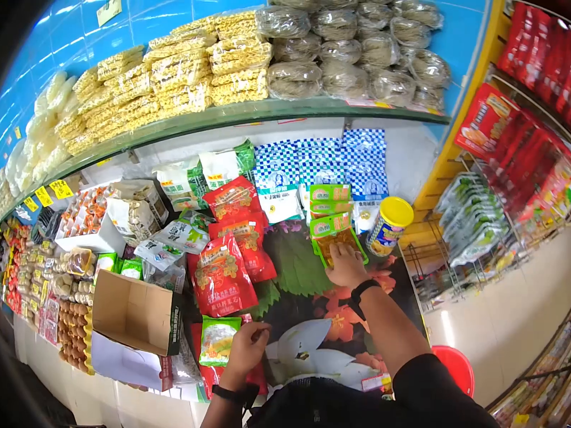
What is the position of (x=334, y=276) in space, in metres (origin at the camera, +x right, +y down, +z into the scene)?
(0.125, 0.161, 0.541)

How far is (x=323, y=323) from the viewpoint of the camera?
0.562 meters

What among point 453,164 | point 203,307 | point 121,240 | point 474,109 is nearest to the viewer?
point 474,109

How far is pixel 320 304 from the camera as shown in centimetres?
59.5

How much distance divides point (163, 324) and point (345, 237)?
0.643 metres

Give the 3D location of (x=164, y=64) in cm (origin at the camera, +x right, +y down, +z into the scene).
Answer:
(-22.3, -26.0, 27.5)

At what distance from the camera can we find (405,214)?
21.40 inches

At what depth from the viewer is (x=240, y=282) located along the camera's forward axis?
0.604 m

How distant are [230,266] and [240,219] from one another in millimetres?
179

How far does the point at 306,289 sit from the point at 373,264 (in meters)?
0.236

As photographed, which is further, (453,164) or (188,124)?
(453,164)

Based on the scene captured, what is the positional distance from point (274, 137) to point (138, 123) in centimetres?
48.5

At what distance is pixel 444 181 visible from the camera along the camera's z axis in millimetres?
494

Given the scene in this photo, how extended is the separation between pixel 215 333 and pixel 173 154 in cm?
63.8

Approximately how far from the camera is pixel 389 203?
1.815ft

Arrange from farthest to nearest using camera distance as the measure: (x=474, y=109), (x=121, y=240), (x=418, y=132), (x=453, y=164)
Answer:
(x=121, y=240) > (x=418, y=132) > (x=453, y=164) > (x=474, y=109)

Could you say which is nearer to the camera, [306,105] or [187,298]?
[306,105]

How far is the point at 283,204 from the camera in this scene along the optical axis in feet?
2.526

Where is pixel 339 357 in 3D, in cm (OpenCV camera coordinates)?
(13.5, 39.0, 49.2)

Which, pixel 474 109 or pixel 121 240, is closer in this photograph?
pixel 474 109

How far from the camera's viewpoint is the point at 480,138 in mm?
304

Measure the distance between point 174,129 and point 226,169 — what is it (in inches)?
14.70

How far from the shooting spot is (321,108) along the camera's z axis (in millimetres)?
363
